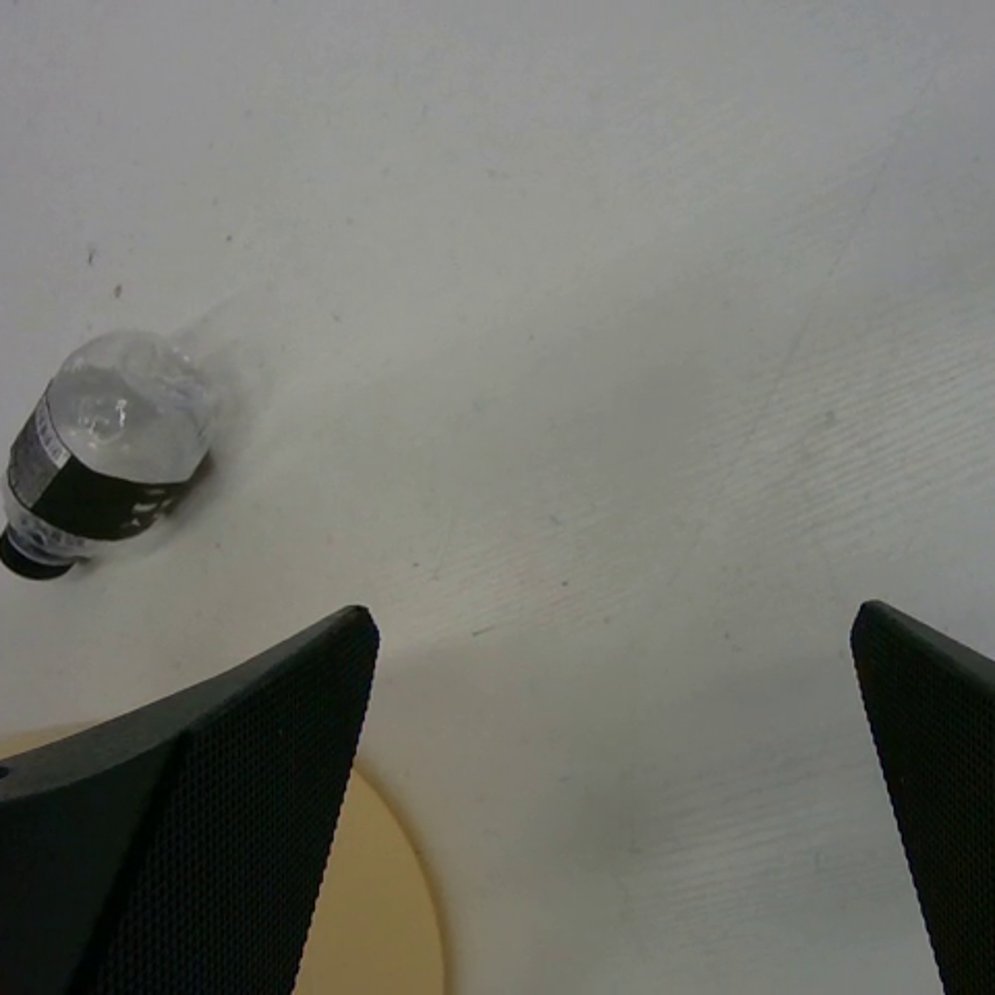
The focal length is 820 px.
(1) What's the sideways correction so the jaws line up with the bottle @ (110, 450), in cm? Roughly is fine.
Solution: Approximately 20 cm left.
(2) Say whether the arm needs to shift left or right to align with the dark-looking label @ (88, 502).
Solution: left
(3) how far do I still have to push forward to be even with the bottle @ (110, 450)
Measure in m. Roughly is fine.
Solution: About 0.13 m, forward only.
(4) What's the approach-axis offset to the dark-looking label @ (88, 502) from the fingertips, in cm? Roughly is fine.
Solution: About 13 cm along the axis.
